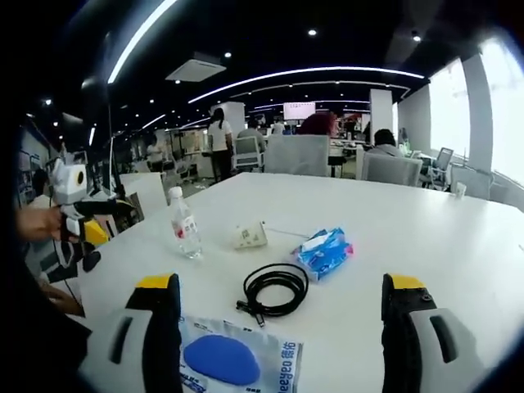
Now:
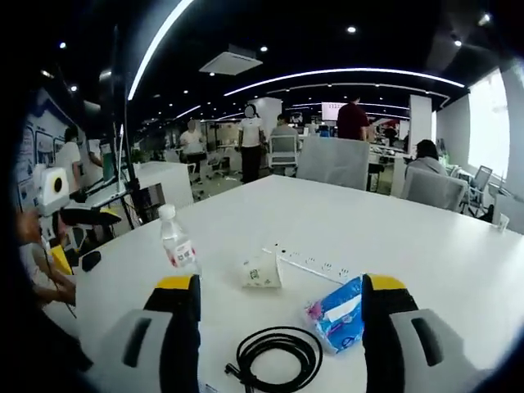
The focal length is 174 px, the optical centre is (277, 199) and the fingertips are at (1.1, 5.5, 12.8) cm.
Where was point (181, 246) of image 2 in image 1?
[187, 219]
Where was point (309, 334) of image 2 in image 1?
[295, 266]
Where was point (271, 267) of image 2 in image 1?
[258, 226]
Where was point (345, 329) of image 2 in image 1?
[321, 259]
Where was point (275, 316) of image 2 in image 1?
[266, 261]
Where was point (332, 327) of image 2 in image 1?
[311, 259]
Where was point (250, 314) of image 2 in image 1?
[247, 264]
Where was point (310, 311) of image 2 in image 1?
[293, 252]
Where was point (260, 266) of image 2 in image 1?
[249, 227]
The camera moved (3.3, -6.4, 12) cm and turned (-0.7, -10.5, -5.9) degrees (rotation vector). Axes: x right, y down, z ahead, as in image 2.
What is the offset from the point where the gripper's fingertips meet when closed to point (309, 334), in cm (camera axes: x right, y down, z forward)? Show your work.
Same point in image 1: (295, 266)
Lens distortion: too large to triangulate
Depth by eye ≈ 19.4 cm
Right of the camera ≈ 4.8 cm
Down from the camera ≈ 19.7 cm
Offset = (right, down, depth) - fingertips = (4.8, 19.7, 19.4) - (1.1, 5.5, 12.8) = (3.7, 14.2, 6.6) cm
Would the fingertips close on that exact spot? no
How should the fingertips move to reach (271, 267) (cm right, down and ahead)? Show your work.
Same point in image 1: (258, 226)
Lens distortion: too large to triangulate
Depth by eye ≈ 29.1 cm
Right of the camera ≈ -0.9 cm
Down from the camera ≈ 12.0 cm
Offset = (right, down, depth) - fingertips = (-0.9, 12.0, 29.1) - (1.1, 5.5, 12.8) = (-2.0, 6.5, 16.3) cm
Would the fingertips close on that exact spot? no
